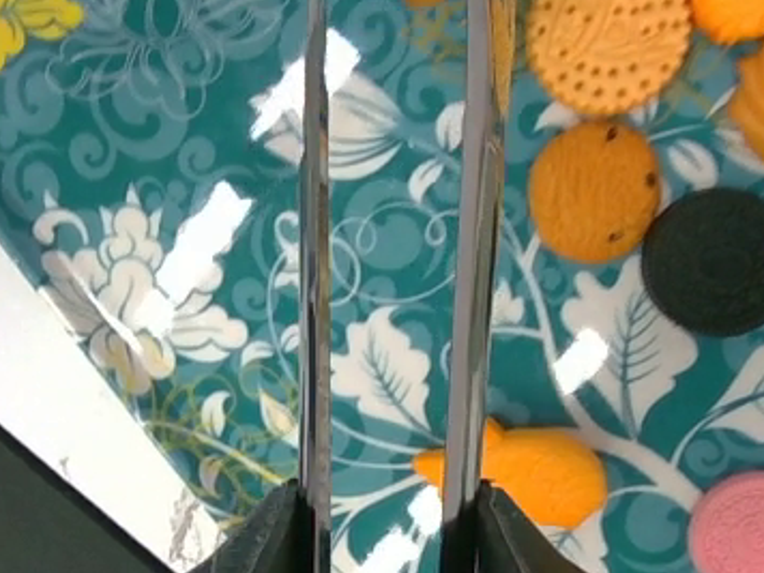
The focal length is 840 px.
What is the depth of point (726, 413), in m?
0.278
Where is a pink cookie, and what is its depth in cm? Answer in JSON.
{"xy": [756, 529], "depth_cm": 28.0}
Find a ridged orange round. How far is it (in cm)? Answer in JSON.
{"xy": [608, 24], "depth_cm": 24.5}
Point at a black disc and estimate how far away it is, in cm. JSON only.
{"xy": [724, 254], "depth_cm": 25.4}
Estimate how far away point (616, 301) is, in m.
0.273
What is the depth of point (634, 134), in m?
0.256
